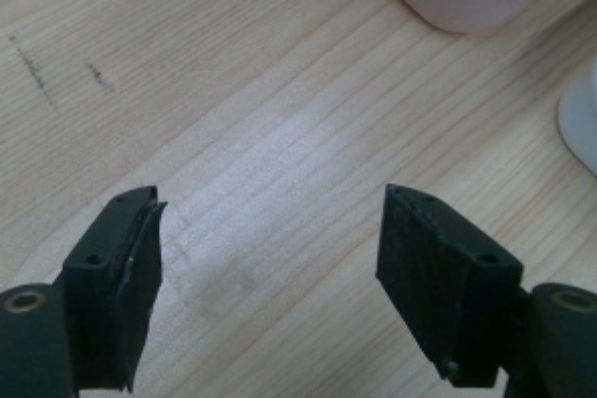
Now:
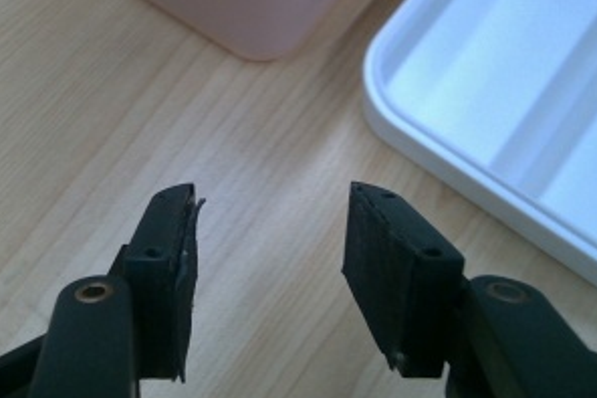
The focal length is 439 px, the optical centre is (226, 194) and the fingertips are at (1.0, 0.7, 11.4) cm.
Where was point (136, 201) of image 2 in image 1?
[278, 149]
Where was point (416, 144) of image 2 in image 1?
out of view
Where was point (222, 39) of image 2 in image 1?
[415, 0]
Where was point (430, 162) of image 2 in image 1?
out of view
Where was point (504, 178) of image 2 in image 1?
out of view
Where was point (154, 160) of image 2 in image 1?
[307, 111]
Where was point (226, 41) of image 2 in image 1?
[419, 3]
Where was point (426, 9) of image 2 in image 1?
out of view
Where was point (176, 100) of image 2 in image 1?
[345, 51]
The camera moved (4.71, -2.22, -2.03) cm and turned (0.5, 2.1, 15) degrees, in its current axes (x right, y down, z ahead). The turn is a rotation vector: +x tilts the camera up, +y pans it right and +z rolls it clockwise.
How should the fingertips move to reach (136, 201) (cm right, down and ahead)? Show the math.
Same point in image 1: (278, 149)
Lens distortion: small
With the camera's turn undone = (278, 149) rotated by (-0.5, -2.1, -15) degrees = (249, 143)
Shift in x = 249 − 136 = 113 px
Pixels from centre = 249 − 226 = 23 px
Depth = (focal length × move right − pixels from centre × move ahead) ÷ shift = (439 × 4.71 − 23 × (-2.03)) ÷ 113 = (2067.69 − (-46.69)) ÷ 113 = 2114.38 ÷ 113 = 18.7 cm
Right of the camera = (x − centre x) × depth ÷ focal length = (136 − 226) × 18.7 ÷ 439 = -3.8 cm
Down from the camera = (y − centre y) × depth ÷ focal length = (201 − 194) × 18.7 ÷ 439 = 0.3 cm
Offset = (right, down, depth) − fingertips = (-3.8, 0.3, 18.7) − (1.0, 0.7, 11.4) = (-4.8, -0.4, 7.3) cm
Would the fingertips close on that exact spot? no
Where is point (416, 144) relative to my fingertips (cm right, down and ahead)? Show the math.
Same point in image 1: out of view, so can't triangulate
Estimated depth ≈ 15.8 cm
Right of the camera = (x − centre x) × depth ÷ focal length = (416 − 226) × 15.8 ÷ 439 = 6.8 cm
Down from the camera = (y − centre y) × depth ÷ focal length = (144 − 194) × 15.8 ÷ 439 = -1.8 cm
Offset = (right, down, depth) − fingertips = (6.8, -1.8, 15.8) − (1.0, 0.7, 11.4) = (5.8, -2.5, 4.4) cm
Would the fingertips close on that exact spot? no
